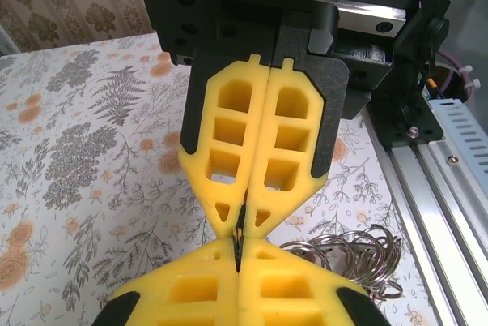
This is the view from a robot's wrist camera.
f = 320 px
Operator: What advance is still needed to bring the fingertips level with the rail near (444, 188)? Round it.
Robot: Around 21 cm
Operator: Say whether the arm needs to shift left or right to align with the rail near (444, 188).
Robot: Right
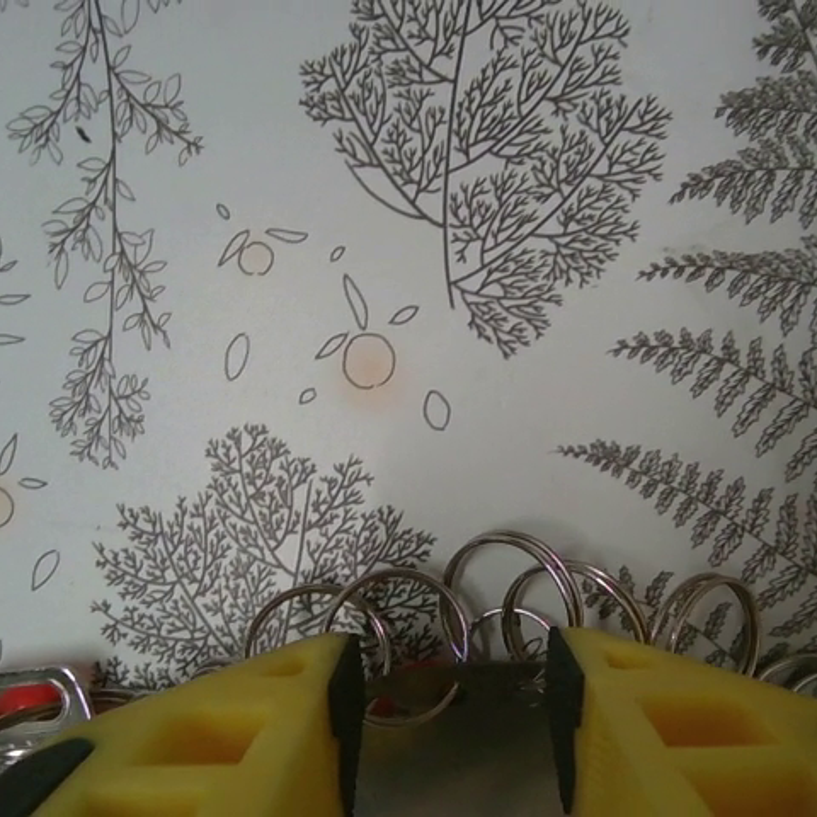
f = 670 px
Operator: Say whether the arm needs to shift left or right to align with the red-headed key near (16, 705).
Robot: Left
